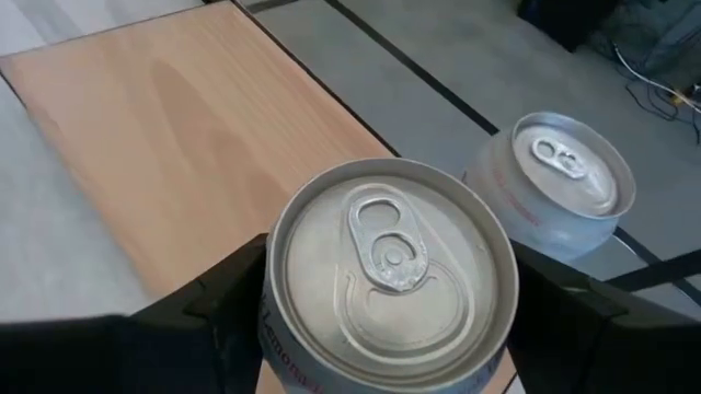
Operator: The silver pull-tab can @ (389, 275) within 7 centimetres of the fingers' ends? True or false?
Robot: True
